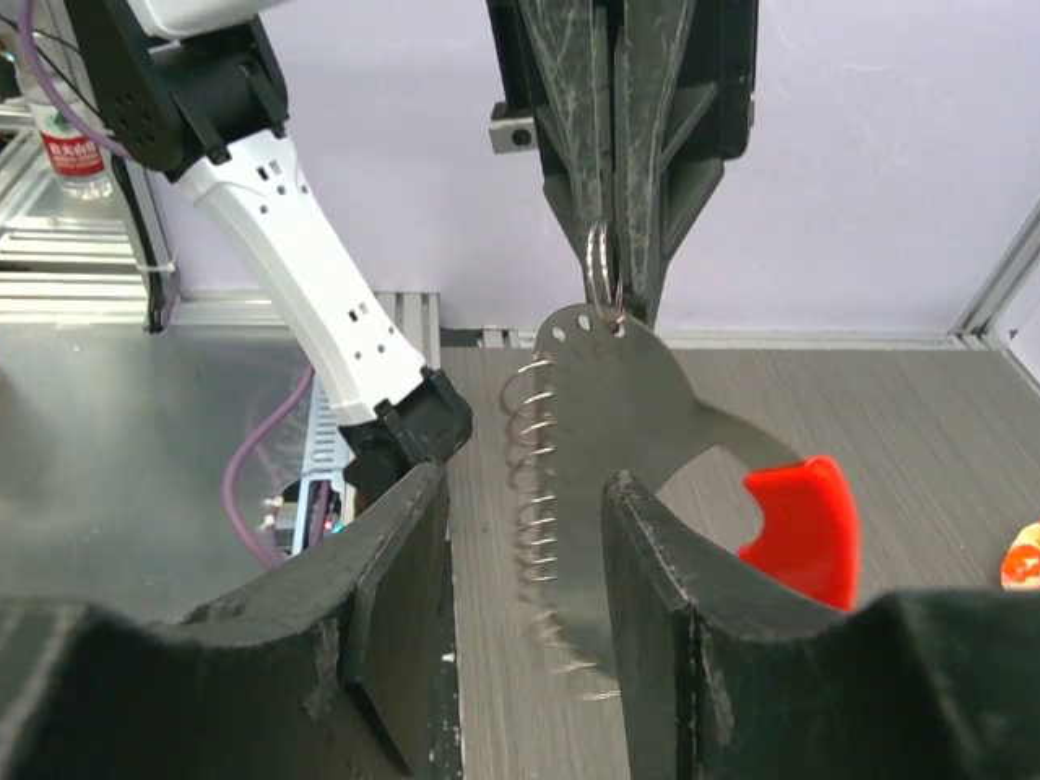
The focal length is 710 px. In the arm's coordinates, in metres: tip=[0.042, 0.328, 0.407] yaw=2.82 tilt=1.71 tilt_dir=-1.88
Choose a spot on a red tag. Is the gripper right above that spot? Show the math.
Red tag: pixel (801, 528)
Where the gripper would land: below the picture
Offset right in the picture ≈ 0.060 m
Offset up in the picture ≈ -0.006 m (as if seen from straight overhead; perspective puts the point's pixel above the landing spot)
Picture right, in the arm's axes = (cos(yaw), sin(yaw)) = (cos(2.82), sin(2.82)) = (-0.949, 0.316)
Picture up, in the arm's axes = (-sin(yaw), cos(yaw)) = (-0.316, -0.949)
Move = offset right * picture right + offset up * picture up = 0.060 * (-0.949, 0.316) + (-0.006) * (-0.316, -0.949) = (-0.055, 0.025) m
Goal = tip + move = (0.042, 0.328) + (-0.055, 0.025) = (-0.013, 0.353) m
Distance to move = sqrt((-0.055)^2 + 0.025^2) = 0.060 m
Lined up (within 0.02 m)? 0.060 >= 0.02, so no
